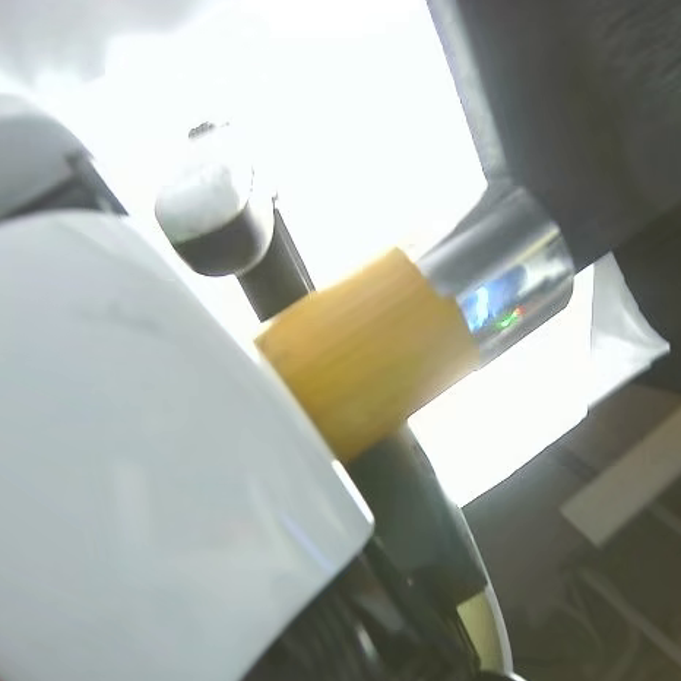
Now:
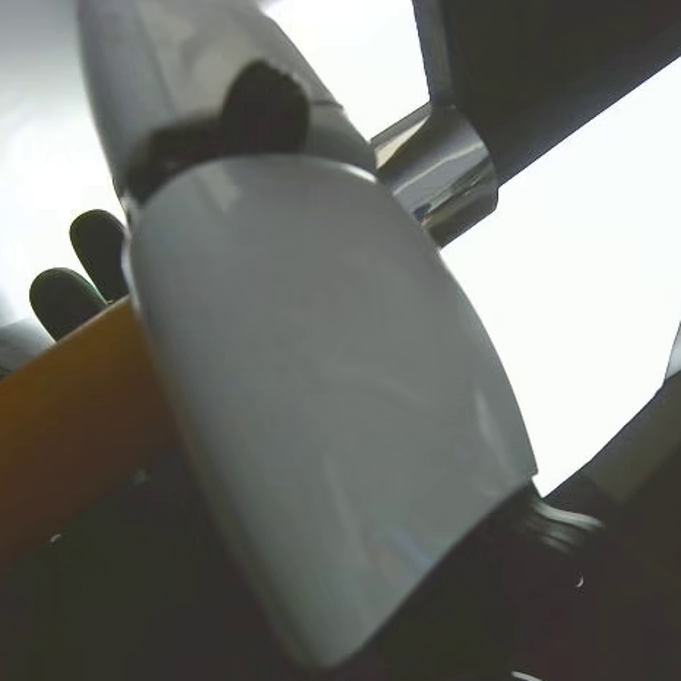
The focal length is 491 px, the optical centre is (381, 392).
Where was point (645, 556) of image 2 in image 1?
[619, 604]
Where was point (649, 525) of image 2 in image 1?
[625, 572]
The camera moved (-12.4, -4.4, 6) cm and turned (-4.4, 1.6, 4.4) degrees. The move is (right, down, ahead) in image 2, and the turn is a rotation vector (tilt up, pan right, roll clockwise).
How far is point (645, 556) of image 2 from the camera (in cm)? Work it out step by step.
In image 1: (619, 604)
Lens distortion: too large to triangulate
Depth: about 209.5 cm
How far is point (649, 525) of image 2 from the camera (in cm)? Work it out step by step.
In image 1: (625, 572)
Lens distortion: too large to triangulate
Depth: about 208.2 cm
